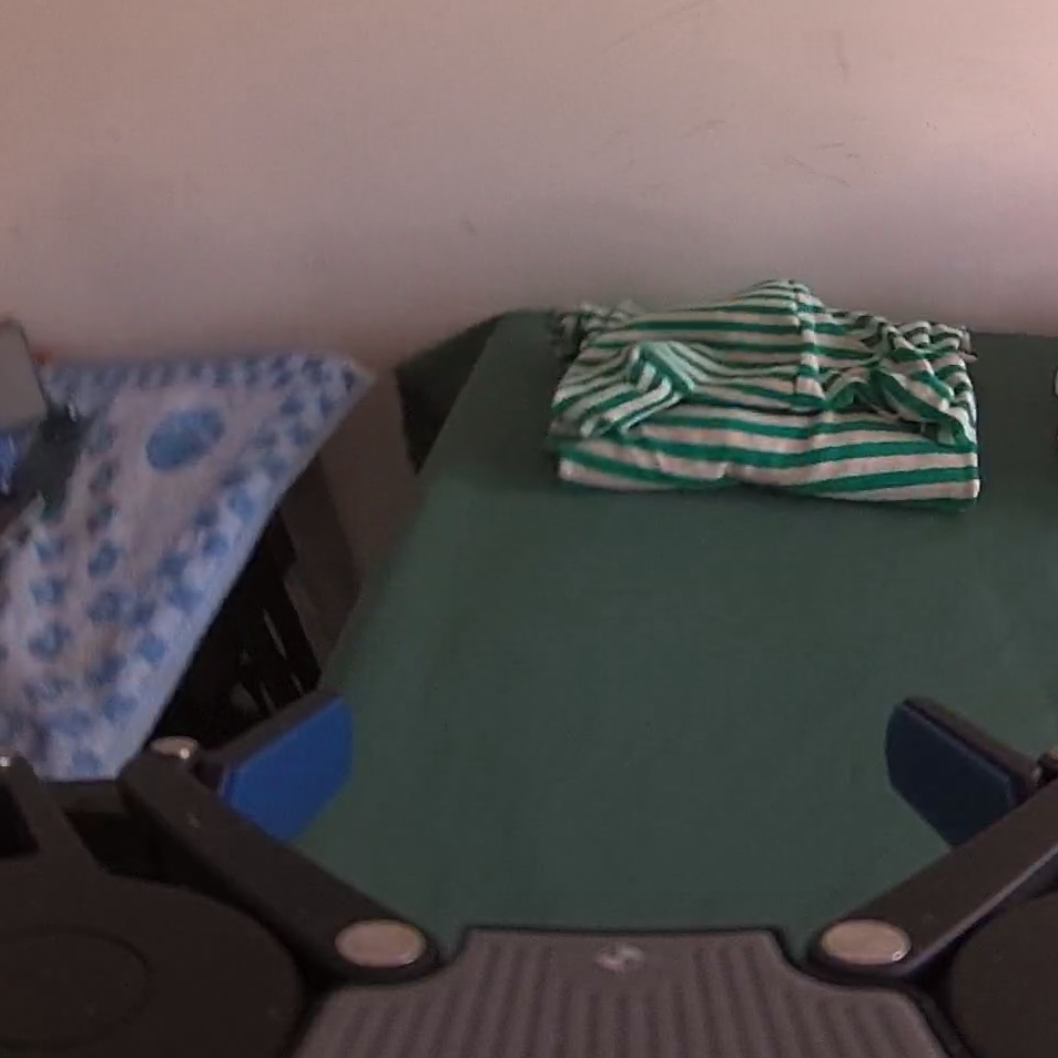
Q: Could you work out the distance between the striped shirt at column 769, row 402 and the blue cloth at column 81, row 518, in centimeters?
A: Approximately 46.2cm
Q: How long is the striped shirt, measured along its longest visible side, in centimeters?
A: Approximately 25.1cm
